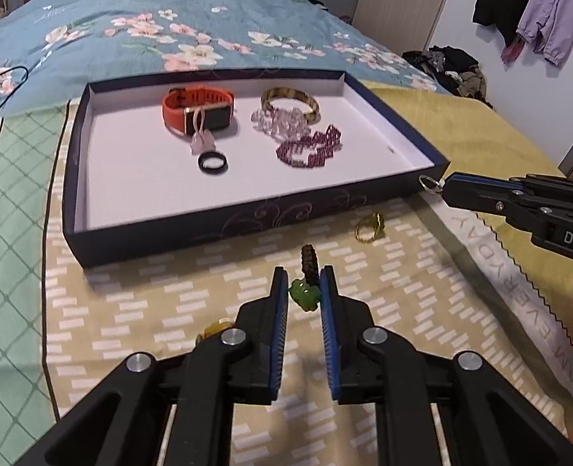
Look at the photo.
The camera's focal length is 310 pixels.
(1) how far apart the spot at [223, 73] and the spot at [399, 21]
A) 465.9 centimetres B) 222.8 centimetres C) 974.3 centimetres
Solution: B
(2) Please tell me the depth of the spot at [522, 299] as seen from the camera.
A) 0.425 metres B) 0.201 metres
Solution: B
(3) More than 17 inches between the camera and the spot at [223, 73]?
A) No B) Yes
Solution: A
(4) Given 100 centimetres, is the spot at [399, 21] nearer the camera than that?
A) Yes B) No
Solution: B
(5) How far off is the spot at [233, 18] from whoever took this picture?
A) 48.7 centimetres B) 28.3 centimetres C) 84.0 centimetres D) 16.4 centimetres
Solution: C
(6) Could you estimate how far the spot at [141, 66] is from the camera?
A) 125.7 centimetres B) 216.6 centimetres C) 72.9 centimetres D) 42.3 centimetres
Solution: D
